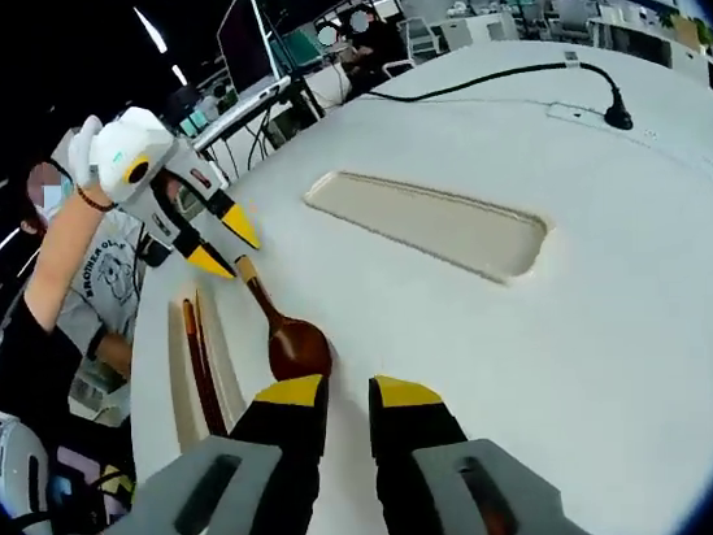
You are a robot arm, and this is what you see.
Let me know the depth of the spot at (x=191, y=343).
0.21 meters.
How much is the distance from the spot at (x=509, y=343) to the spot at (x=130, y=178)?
0.27 meters.
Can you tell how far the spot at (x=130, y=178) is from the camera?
0.15 meters.
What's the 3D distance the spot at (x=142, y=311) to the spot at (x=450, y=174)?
0.46 meters.
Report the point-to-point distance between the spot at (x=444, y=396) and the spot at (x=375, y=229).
0.14 meters.
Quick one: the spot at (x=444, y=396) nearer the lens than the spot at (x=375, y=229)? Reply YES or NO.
YES.
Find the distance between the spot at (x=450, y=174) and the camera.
0.22 meters.
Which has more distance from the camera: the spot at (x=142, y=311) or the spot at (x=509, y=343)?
The spot at (x=142, y=311).
